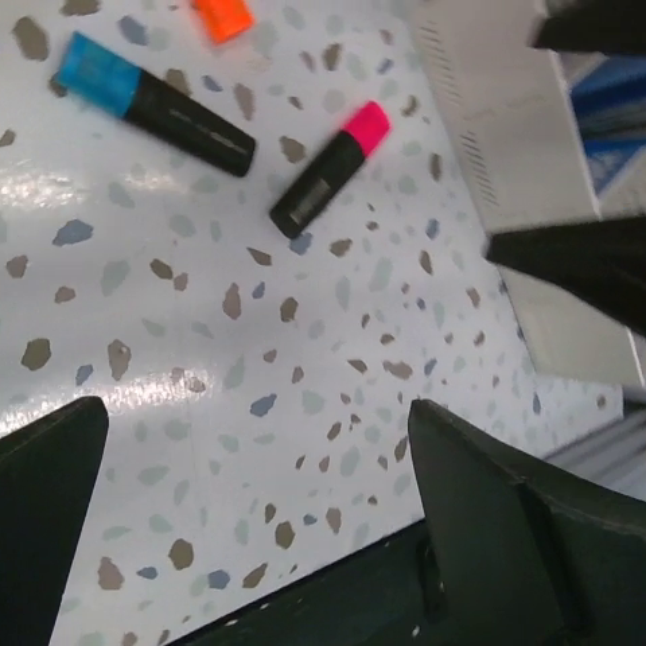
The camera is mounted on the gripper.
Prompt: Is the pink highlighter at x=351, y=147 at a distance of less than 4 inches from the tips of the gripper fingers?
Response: Nope.

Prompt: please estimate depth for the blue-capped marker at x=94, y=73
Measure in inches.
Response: Roughly 9.4 inches.

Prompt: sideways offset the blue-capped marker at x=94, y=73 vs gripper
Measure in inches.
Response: Left by 3.1 inches.

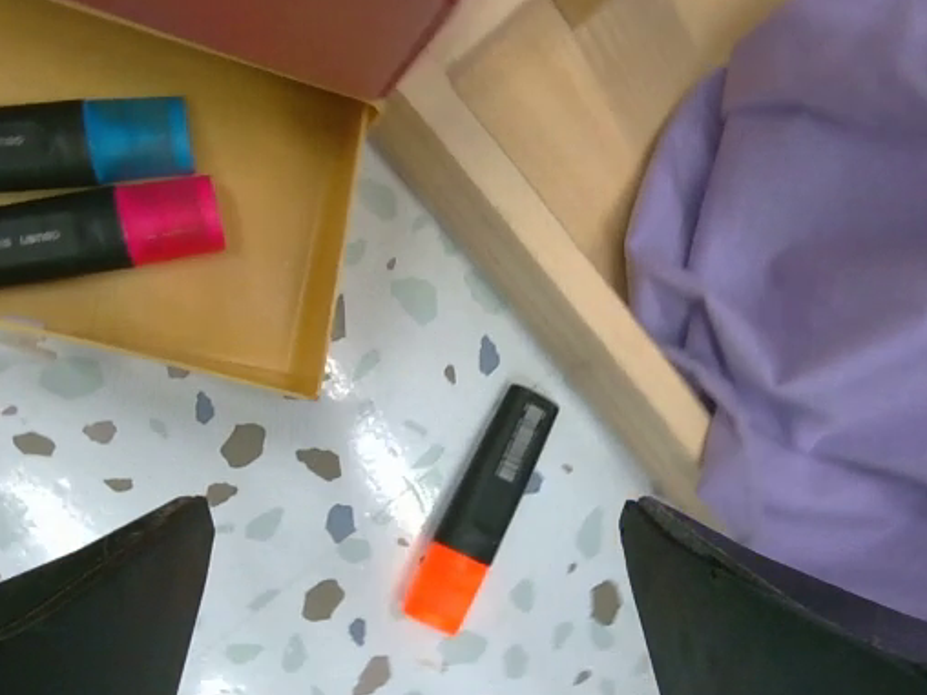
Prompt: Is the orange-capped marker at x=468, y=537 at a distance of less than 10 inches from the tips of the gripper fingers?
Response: Yep.

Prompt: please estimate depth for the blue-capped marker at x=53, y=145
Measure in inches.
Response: Roughly 9.0 inches.

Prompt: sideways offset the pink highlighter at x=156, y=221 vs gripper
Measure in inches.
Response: Left by 3.4 inches.

